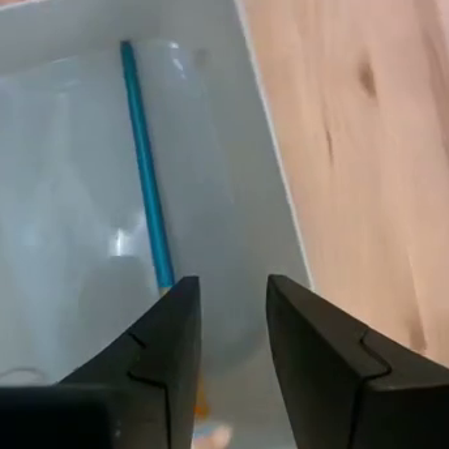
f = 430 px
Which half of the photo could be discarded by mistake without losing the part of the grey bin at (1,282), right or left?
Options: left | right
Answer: right
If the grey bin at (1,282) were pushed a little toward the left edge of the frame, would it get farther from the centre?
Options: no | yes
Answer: yes
